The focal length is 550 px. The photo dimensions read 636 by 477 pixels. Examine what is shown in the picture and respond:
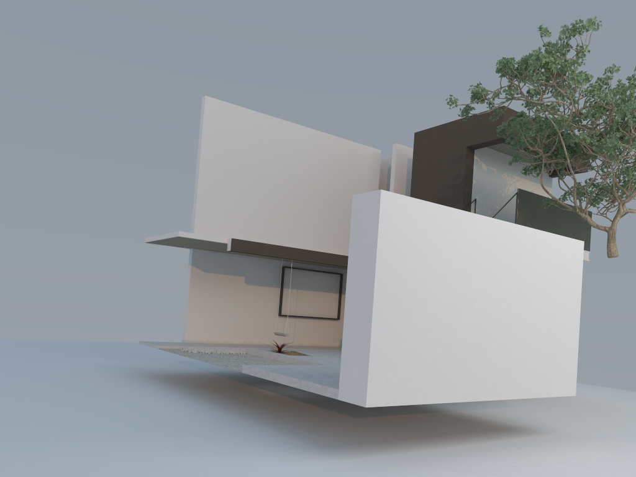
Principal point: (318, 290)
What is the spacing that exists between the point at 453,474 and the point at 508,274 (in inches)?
111

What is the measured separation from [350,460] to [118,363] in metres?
9.04

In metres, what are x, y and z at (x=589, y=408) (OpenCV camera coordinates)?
(5.72, 2.51, 11.58)

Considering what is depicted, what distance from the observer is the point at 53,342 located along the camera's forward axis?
17845mm

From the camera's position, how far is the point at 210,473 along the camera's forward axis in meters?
5.26

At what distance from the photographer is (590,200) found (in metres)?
9.98

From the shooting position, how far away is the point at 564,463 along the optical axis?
6.71 meters

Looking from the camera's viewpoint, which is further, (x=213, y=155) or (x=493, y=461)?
(x=213, y=155)

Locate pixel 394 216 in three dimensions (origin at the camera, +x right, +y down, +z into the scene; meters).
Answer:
(0.85, -0.82, 6.08)

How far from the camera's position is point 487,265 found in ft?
23.1

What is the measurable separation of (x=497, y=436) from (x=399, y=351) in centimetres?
293

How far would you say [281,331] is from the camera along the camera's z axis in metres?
14.2

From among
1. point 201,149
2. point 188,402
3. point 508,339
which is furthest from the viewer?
point 201,149

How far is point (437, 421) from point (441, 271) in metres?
3.34

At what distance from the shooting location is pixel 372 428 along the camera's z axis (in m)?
7.91

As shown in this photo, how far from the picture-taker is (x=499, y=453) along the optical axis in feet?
22.8

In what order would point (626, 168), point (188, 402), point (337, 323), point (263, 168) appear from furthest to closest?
point (337, 323) > point (263, 168) > point (626, 168) > point (188, 402)

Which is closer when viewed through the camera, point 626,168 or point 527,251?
point 527,251

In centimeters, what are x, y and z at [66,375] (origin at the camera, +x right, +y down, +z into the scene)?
(-499, 169, 1089)

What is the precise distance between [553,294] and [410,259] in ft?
9.57

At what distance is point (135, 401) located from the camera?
867 cm

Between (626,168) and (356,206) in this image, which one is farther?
(626,168)

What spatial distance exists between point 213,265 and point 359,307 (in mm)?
7600
